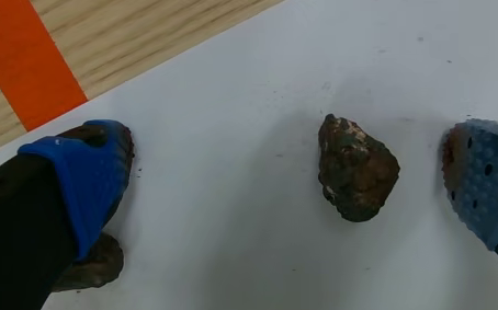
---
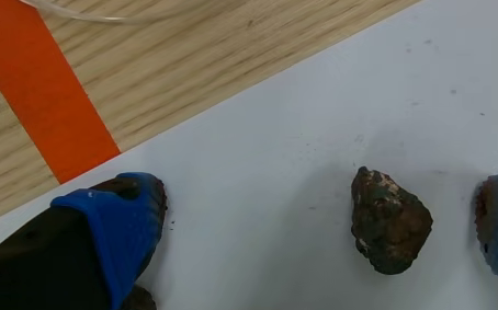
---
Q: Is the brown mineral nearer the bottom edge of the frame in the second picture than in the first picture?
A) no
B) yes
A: B
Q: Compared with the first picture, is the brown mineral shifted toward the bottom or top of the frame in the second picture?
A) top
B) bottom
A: B
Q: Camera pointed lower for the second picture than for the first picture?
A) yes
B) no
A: B
